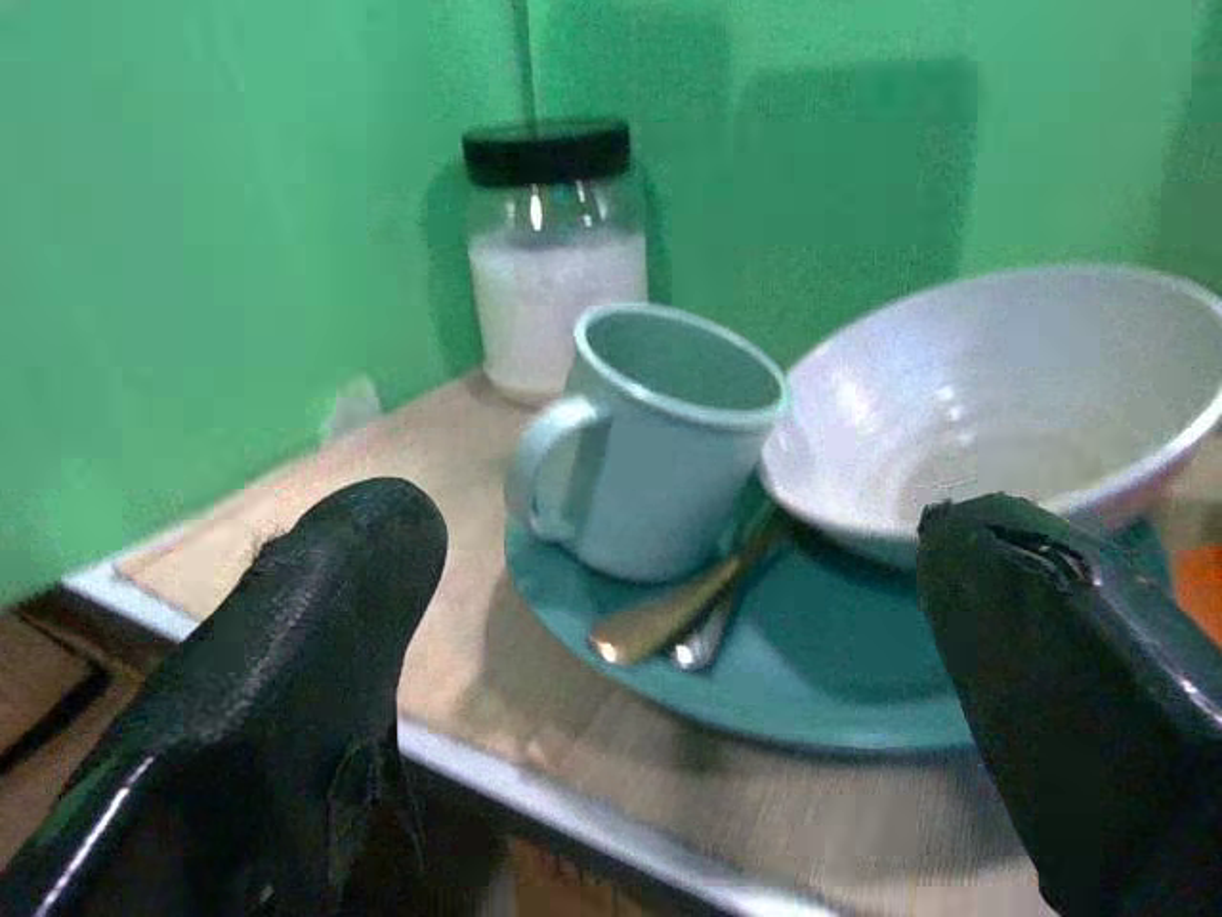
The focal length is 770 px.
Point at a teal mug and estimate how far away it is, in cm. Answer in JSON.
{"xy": [659, 425], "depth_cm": 23.2}
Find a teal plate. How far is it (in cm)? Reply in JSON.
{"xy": [829, 667], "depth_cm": 23.7}
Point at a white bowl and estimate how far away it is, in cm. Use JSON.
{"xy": [1058, 386], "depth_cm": 27.7}
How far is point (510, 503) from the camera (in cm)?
24.5
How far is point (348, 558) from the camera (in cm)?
7.4
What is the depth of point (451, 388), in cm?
44.9
